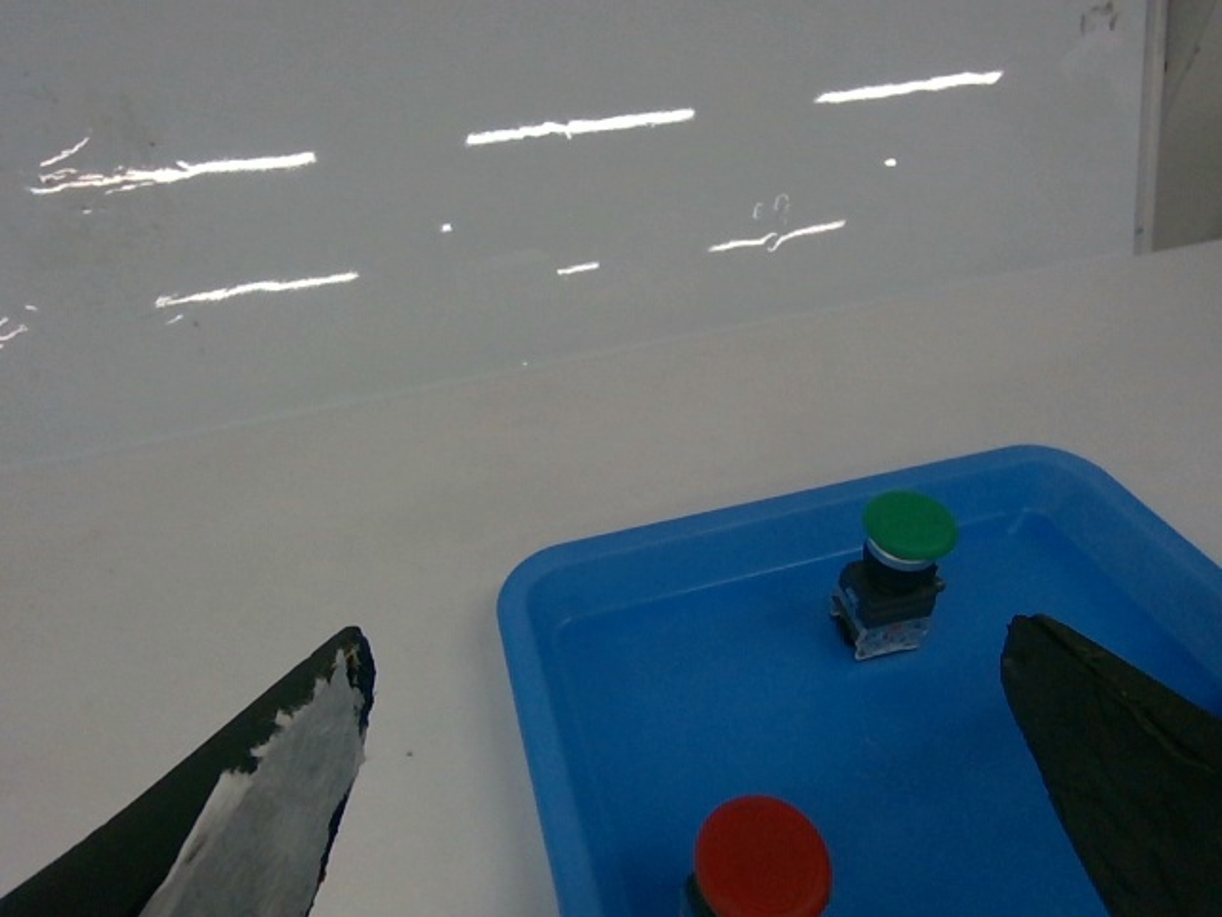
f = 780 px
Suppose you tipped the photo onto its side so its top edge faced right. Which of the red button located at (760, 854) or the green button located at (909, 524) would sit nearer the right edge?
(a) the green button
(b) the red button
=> (a)
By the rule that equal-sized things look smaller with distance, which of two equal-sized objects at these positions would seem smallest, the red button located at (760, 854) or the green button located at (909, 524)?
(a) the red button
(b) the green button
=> (b)
